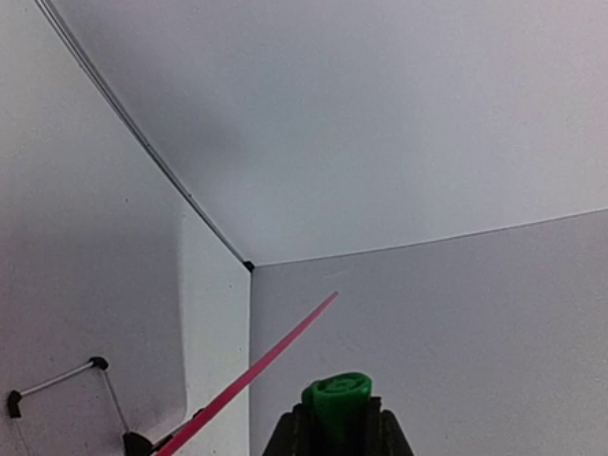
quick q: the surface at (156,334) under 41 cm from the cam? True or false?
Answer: false
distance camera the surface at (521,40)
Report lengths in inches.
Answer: 21.8 in
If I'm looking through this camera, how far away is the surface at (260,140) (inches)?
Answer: 28.6 in
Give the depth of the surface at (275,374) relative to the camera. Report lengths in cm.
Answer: 96.6 cm
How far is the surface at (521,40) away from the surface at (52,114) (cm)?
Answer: 60.5 cm
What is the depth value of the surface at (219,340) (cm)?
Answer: 83.0 cm
